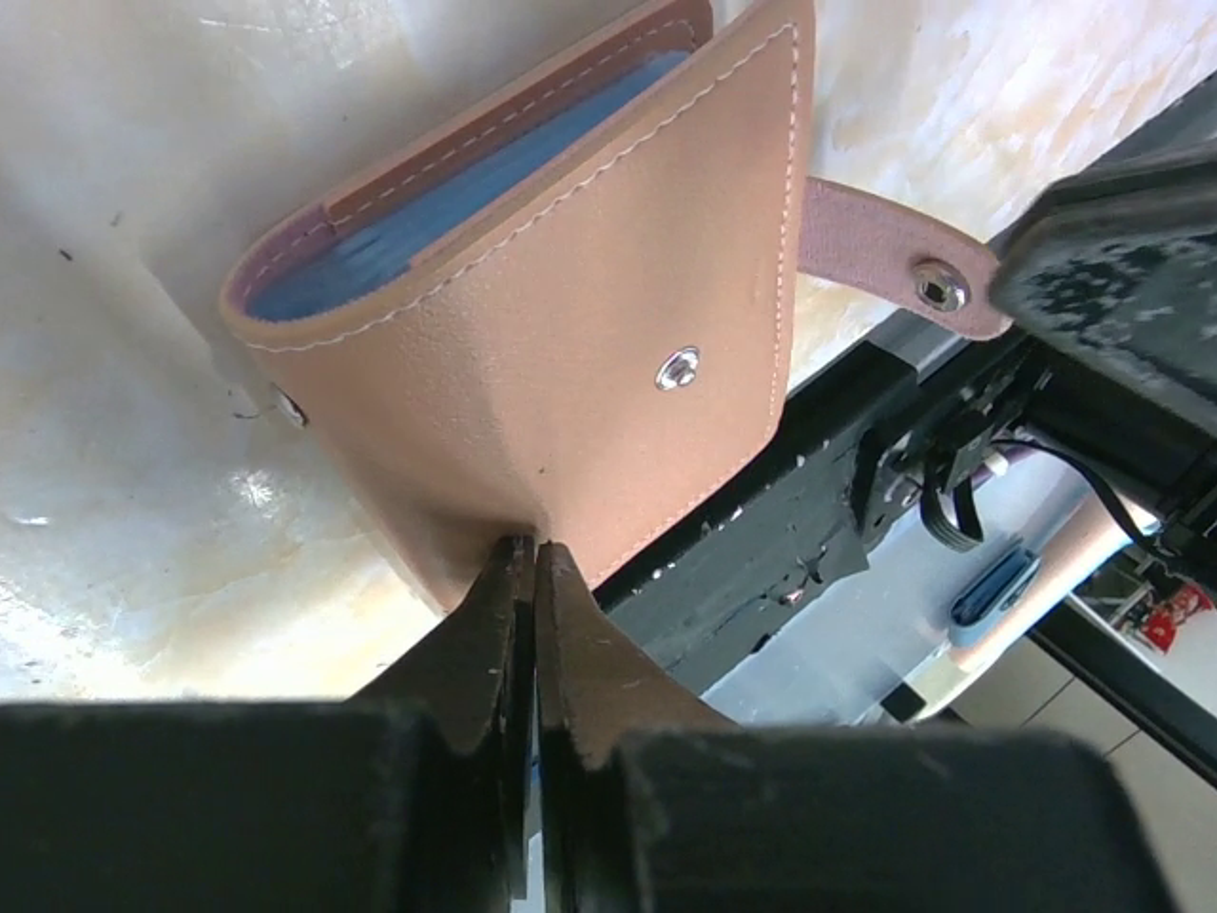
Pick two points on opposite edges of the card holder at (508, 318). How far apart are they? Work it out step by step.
Real size: about 7.9 cm
Opposite edges: (339, 465), (806, 173)
Size in pixels = sqrt((806 - 339)^2 + (465 - 173)^2) = 551 px
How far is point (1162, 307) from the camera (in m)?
0.09
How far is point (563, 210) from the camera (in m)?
0.10
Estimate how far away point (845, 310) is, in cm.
19.8
